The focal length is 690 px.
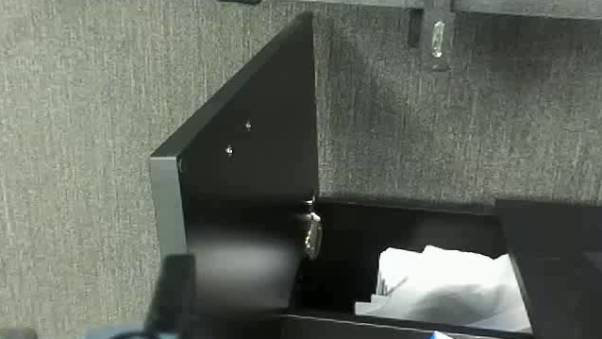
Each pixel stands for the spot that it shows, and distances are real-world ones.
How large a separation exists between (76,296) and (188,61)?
2.047 feet

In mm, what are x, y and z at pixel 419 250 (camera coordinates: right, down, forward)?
(209, 145, 1233)

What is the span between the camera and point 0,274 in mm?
1576

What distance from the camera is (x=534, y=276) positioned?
0.953 metres

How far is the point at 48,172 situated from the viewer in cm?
146.7

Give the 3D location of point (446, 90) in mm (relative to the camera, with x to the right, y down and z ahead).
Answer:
(261, -141, 1270)

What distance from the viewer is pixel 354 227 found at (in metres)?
1.232

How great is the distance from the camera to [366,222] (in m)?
1.227

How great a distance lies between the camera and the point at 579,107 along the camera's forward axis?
1.245 metres

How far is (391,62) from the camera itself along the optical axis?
127.1cm

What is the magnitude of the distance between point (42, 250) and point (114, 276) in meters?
0.175

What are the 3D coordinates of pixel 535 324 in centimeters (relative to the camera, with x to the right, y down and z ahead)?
(27.8, 18.5, 83.0)

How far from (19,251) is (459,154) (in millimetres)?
992

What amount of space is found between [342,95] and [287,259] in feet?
1.533

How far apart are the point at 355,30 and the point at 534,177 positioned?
0.427m

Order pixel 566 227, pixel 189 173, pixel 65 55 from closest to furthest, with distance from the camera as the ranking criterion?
pixel 189 173
pixel 566 227
pixel 65 55

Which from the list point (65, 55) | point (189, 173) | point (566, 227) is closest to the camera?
point (189, 173)

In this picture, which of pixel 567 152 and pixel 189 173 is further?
pixel 567 152

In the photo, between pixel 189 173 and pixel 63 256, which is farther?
pixel 63 256

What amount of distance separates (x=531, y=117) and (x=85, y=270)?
0.993 metres

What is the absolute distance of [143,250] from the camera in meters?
1.494

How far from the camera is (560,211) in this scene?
1201mm

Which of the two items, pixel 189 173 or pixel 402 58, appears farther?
pixel 402 58
